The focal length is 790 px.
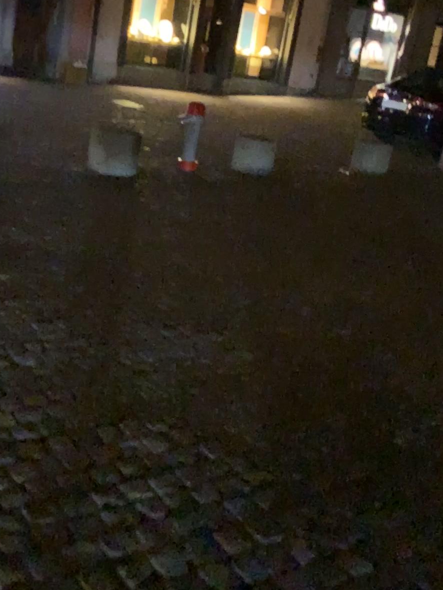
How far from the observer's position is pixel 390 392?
3.39m

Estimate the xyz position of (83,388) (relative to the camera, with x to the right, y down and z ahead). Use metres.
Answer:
(-0.51, 0.34, 2.96)

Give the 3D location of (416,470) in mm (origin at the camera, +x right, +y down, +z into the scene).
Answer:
(655, 587, 2778)

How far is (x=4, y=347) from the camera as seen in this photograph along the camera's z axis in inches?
125

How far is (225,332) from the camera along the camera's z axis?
12.3 feet

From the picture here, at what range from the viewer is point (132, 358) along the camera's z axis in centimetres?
329

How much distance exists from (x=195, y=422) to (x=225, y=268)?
6.54 ft

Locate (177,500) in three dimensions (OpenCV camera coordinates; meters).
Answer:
(-0.13, 0.59, 2.36)

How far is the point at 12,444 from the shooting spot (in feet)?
8.20

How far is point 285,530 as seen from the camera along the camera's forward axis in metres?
2.32

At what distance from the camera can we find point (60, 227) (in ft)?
16.1

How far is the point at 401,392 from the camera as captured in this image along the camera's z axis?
11.2ft

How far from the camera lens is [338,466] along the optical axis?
2.72 meters
